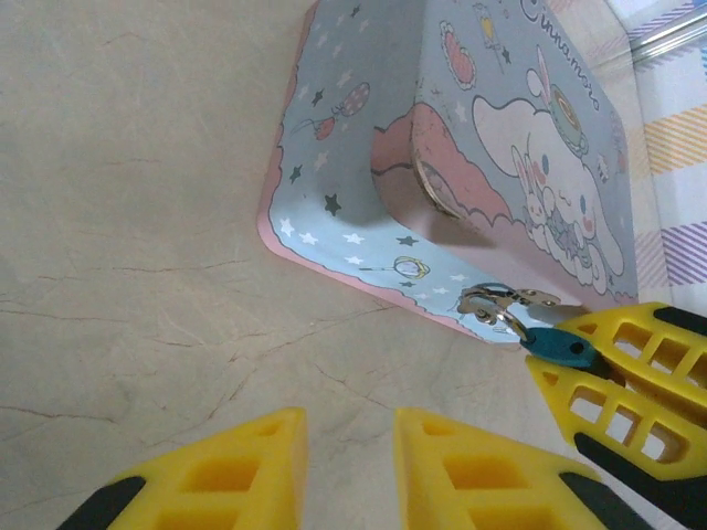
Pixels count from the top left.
wrist-cam vertical offset from the tool axis to the pastel tin box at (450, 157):
1.9 inches up.
approach-axis distance from fingertips to the pastel tin box:
1.9 inches.
the pastel tin box L/R of the fingertips:
Right.
